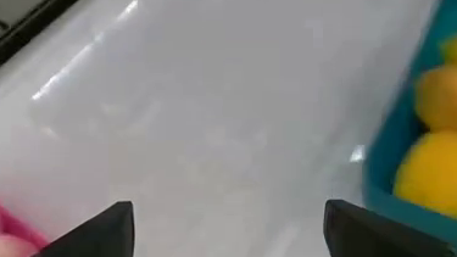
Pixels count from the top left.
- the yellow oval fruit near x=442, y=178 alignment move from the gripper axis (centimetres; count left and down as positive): [-13, 3]
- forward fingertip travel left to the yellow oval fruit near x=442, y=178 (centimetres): 10
